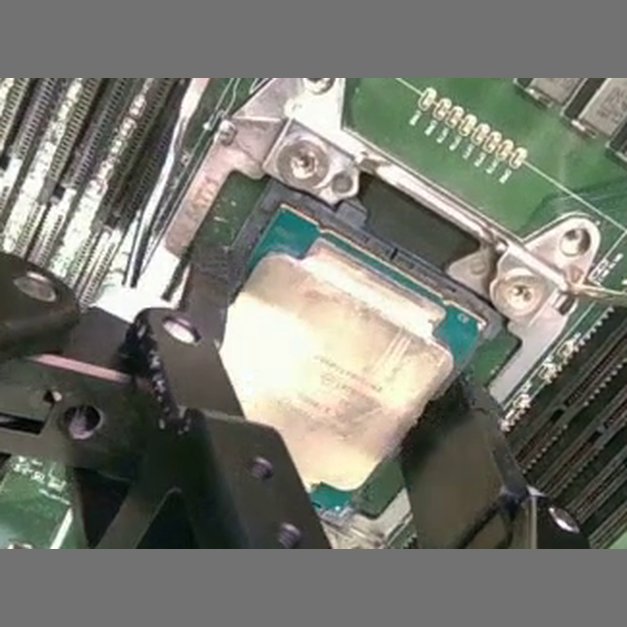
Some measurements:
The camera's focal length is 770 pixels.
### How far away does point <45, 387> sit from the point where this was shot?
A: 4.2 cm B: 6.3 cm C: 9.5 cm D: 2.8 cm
C

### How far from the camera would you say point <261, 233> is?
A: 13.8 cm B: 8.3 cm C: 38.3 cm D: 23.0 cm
A

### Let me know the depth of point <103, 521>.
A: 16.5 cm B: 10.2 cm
B

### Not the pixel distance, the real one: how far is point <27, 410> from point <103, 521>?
1.9 cm

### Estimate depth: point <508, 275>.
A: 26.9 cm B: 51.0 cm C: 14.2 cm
C

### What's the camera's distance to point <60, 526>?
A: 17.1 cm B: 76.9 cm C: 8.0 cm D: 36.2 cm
A

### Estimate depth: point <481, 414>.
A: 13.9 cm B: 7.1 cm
A

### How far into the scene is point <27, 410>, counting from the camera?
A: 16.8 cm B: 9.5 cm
B

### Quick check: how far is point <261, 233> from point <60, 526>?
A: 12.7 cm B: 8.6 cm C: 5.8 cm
B

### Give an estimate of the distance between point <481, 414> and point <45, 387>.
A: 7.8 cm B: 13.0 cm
A

